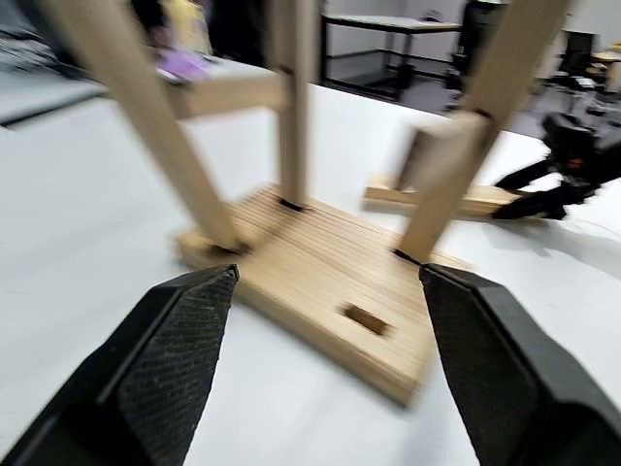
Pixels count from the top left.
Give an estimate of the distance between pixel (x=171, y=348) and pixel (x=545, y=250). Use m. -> 0.373 m.
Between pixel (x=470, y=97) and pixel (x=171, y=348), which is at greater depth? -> Pixel (x=470, y=97).
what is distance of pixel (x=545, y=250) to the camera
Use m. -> 0.315 m.
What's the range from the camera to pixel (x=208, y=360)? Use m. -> 0.078 m.
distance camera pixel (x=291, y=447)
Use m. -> 0.159 m.
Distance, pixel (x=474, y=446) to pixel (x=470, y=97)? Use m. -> 0.189 m.
